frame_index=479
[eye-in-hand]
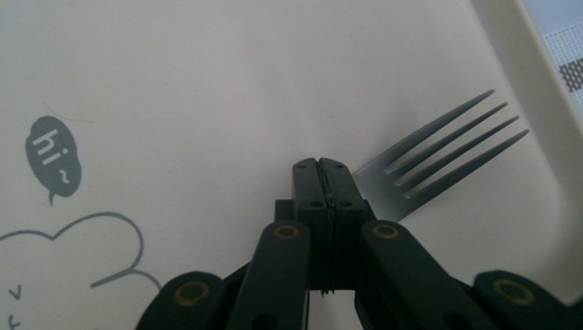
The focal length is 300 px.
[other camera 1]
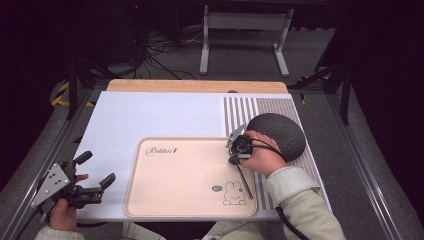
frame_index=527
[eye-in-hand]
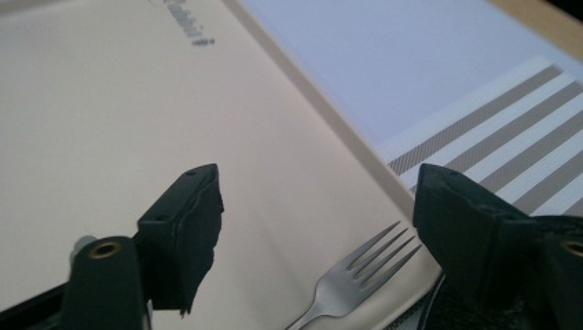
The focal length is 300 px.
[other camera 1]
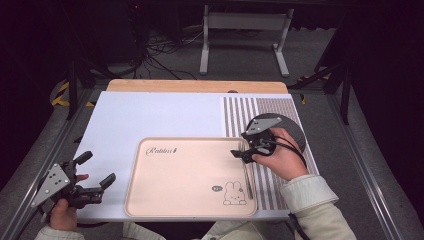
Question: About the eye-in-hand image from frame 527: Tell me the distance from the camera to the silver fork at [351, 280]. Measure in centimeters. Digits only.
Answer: 16.8

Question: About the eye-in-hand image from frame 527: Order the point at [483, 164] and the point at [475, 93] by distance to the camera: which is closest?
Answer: point at [483, 164]

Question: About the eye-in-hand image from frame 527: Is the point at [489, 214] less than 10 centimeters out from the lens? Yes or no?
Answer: yes

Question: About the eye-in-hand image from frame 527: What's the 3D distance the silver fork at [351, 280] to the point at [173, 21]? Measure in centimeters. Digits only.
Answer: 26.8

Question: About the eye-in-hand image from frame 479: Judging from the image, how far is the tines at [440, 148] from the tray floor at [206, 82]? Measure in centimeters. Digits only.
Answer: 9.4

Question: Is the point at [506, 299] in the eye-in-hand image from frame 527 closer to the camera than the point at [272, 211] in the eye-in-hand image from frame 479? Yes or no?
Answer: yes

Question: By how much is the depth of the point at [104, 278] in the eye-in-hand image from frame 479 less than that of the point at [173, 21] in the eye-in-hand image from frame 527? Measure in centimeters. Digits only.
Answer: 16.7

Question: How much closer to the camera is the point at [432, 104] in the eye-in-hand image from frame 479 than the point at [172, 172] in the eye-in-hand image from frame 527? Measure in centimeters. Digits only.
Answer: 8.2

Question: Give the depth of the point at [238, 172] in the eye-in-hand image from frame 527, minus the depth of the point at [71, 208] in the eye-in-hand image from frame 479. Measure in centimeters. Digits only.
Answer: 8.7

